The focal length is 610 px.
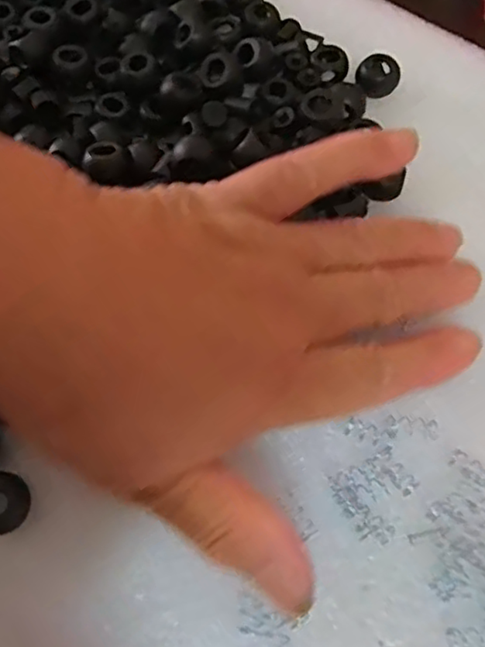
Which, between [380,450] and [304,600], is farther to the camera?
[380,450]

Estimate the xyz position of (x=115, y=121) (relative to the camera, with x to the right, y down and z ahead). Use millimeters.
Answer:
(-52, -83, 239)

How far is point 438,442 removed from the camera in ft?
0.671

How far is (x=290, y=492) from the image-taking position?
0.637 feet

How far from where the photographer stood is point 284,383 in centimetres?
16.8

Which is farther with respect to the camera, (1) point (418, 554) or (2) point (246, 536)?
(1) point (418, 554)

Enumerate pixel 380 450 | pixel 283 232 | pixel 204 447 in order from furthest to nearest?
pixel 380 450 > pixel 283 232 > pixel 204 447

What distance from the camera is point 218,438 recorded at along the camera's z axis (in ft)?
0.523

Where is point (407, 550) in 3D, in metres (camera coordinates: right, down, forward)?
(0.048, 0.067, 0.193)

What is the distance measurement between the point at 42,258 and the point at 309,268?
0.079 metres

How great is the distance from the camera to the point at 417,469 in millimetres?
200

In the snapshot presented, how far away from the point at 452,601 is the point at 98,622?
10.2 cm

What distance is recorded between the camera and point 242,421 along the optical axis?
16.1 centimetres

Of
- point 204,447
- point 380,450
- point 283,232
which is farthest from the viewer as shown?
point 380,450

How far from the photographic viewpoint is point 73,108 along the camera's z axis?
0.244 metres

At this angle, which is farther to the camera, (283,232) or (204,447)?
(283,232)

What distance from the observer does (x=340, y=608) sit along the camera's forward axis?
7.36 inches

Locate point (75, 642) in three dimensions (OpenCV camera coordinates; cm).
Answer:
(-4.9, 9.2, 17.8)

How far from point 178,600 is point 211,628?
0.012 metres

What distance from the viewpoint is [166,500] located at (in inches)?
6.29

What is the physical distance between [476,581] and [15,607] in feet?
0.444

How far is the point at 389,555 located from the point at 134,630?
7.8 cm

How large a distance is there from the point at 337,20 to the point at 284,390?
0.191 m
